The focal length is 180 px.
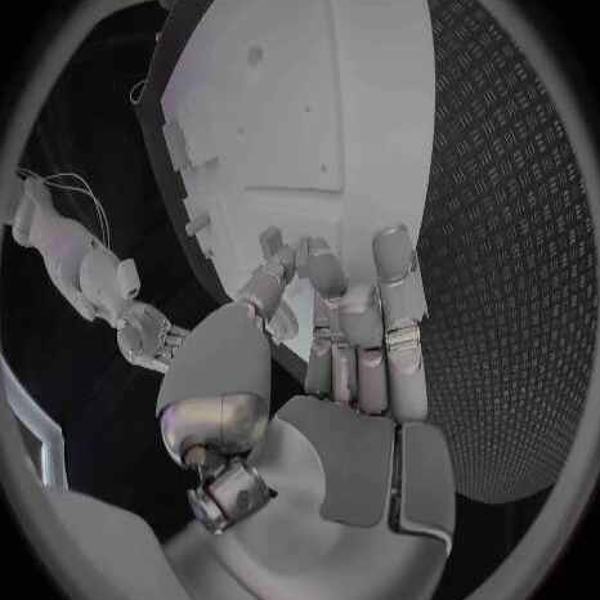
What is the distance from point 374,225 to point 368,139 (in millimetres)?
43

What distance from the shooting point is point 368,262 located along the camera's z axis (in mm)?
118

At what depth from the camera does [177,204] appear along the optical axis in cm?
37.6

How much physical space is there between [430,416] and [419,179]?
210mm

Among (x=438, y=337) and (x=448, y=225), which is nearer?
(x=448, y=225)

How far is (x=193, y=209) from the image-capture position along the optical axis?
0.856ft

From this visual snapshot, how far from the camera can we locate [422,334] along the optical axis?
0.118 metres

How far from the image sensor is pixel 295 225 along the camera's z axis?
0.133 m

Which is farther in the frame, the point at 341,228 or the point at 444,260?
the point at 341,228

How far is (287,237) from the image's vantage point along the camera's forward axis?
14.5cm

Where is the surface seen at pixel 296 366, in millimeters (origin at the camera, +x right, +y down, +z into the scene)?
(-7, 112, 359)

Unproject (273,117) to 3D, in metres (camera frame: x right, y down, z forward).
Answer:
(-0.018, -0.098, 0.092)

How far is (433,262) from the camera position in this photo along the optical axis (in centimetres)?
8.9

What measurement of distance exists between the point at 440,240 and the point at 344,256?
70mm

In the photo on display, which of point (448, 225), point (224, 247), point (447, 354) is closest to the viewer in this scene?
point (448, 225)

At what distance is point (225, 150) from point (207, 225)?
0.127 metres

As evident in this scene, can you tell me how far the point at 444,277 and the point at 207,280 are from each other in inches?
24.11

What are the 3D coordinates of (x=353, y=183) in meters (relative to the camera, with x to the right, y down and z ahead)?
(0.033, -0.058, 0.097)

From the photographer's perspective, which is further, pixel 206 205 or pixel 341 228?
pixel 206 205

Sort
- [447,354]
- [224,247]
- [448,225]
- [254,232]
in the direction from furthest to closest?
[224,247]
[254,232]
[447,354]
[448,225]

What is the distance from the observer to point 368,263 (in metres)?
0.119

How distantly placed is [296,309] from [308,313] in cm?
1.9

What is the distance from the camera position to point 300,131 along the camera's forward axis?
88mm
